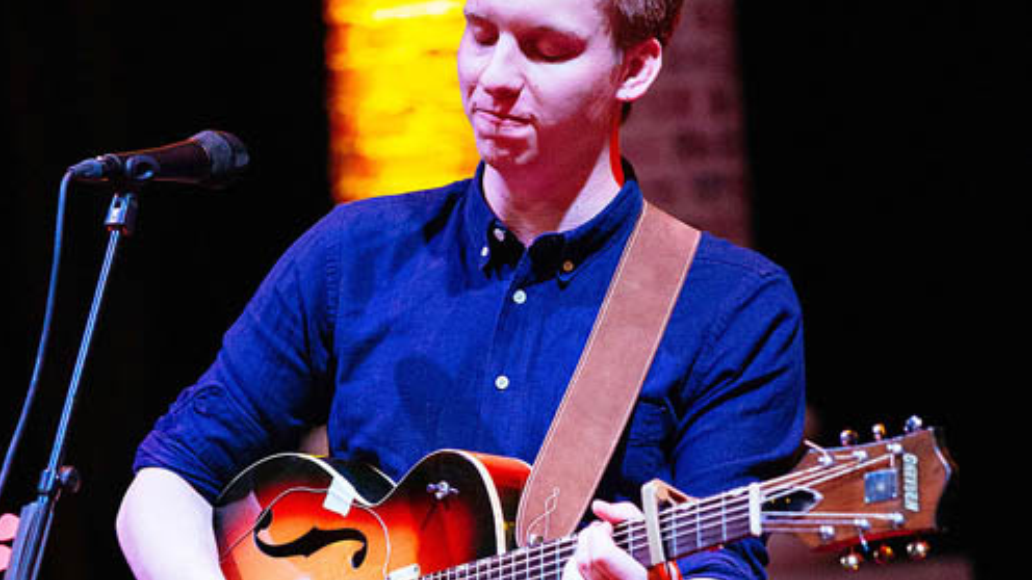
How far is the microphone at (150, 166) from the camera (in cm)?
513.3
